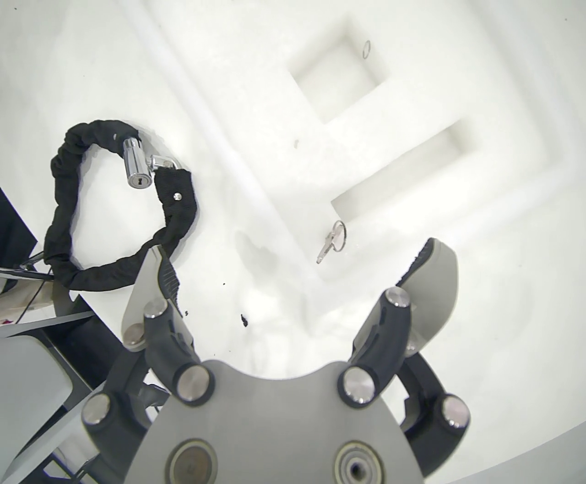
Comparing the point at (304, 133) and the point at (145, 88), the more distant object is the point at (145, 88).
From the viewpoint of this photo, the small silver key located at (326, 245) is 167 mm away.
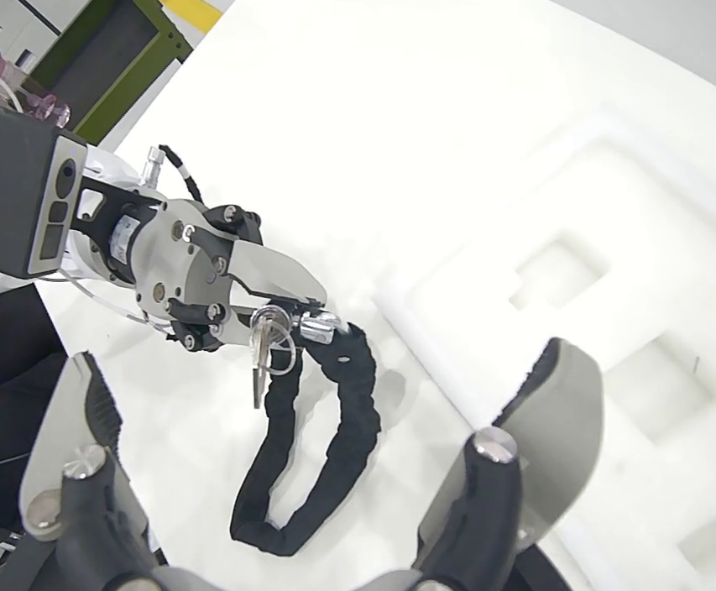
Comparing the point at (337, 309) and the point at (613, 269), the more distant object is the point at (337, 309).
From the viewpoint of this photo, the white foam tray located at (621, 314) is 268 mm away.
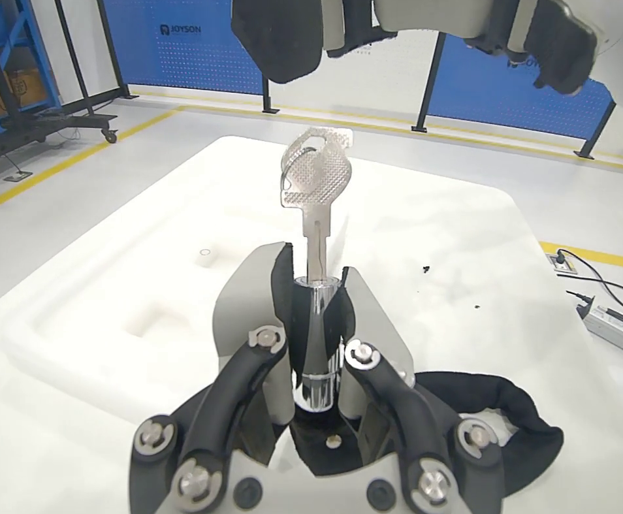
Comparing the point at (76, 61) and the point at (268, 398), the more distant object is the point at (76, 61).
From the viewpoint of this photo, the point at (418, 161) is 2336 mm away.
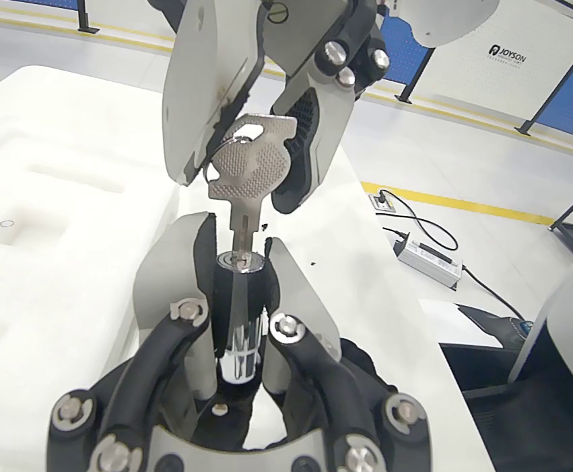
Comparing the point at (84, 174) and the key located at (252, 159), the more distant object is the point at (84, 174).
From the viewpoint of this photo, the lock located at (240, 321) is 106 mm away.
